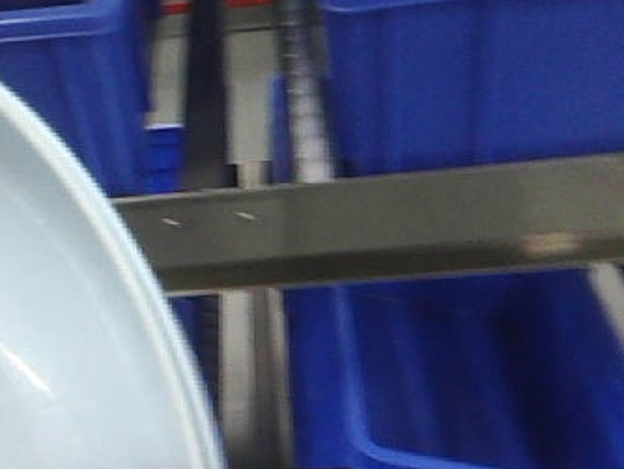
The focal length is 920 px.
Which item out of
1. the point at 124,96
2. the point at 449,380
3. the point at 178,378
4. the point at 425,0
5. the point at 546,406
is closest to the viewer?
the point at 178,378

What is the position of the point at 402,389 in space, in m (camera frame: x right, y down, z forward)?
(0.128, 0.221, 1.317)

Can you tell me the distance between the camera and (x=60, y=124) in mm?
708

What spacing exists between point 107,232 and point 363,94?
1.920ft

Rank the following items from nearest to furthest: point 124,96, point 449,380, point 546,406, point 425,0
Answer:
point 425,0
point 124,96
point 546,406
point 449,380

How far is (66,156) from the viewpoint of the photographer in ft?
0.423

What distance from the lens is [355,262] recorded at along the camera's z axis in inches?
30.01

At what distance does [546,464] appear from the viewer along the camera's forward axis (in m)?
1.181

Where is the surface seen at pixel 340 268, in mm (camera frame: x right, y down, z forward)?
(24, 28, 768)

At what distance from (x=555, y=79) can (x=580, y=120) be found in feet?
0.124

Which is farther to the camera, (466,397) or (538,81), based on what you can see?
(466,397)

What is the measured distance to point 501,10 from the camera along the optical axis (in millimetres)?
643

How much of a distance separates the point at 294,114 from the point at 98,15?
272mm

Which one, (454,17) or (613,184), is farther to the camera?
(613,184)

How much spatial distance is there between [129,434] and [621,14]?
1.999 ft

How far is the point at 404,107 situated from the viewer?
68.0 centimetres

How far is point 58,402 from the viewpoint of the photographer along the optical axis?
14.2 cm

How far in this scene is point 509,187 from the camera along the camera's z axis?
73.4 centimetres

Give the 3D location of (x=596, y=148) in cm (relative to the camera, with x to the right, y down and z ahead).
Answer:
(21.3, -6.4, 72.6)

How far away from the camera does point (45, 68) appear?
67.5 cm

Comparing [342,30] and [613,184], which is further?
[613,184]

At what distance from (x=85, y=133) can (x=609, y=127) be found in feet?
1.303

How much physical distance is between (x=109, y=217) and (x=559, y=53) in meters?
0.585
